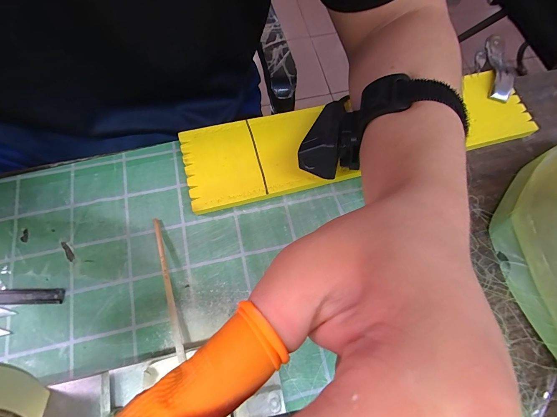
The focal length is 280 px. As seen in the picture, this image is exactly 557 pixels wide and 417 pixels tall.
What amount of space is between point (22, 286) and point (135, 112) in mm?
191

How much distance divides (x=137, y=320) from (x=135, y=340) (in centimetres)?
1.5

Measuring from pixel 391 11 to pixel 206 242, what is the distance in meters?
0.246

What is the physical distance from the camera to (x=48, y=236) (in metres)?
0.251

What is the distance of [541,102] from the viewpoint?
13.28 inches

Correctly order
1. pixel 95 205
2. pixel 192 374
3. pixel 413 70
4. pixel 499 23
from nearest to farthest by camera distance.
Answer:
pixel 192 374 → pixel 413 70 → pixel 95 205 → pixel 499 23

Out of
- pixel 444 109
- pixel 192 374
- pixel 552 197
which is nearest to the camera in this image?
pixel 192 374

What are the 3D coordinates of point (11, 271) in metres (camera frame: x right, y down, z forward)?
(-0.226, 0.053, 0.240)

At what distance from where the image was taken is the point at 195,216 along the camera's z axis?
26.0 centimetres

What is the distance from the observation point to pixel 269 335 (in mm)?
80

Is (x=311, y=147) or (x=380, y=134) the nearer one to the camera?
(x=380, y=134)

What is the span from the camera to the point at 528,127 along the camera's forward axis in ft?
0.956

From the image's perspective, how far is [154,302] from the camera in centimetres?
23.7

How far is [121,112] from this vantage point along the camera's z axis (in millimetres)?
298

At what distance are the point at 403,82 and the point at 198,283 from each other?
0.218 metres

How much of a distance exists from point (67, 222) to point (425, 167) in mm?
287

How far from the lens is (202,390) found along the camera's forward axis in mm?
74

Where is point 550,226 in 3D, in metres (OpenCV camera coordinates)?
(0.205, 0.014, 0.214)

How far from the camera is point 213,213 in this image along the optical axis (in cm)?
26.2

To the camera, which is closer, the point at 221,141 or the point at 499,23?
the point at 221,141

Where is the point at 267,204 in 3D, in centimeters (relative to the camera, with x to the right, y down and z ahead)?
(-1.1, -0.3, 26.8)

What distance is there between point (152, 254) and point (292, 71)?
11.08 inches

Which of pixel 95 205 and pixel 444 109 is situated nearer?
pixel 444 109
